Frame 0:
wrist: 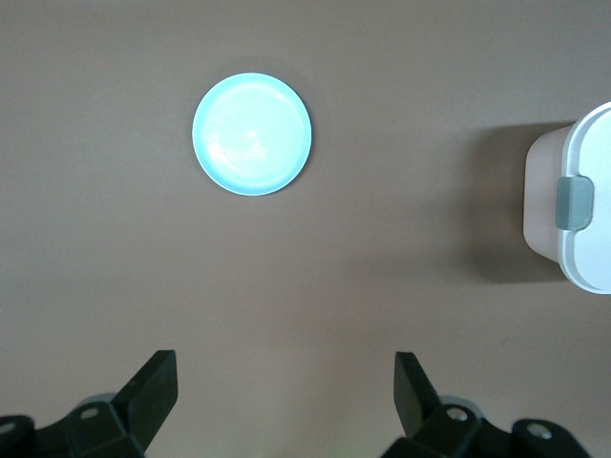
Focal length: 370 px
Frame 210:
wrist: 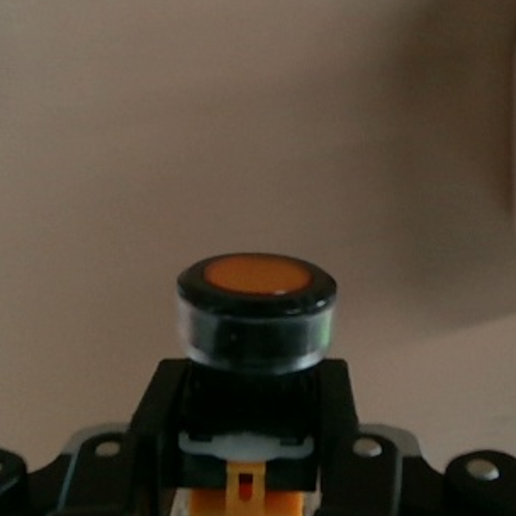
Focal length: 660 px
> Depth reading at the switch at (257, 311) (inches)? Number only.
5.1
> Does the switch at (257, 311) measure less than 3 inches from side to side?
Yes
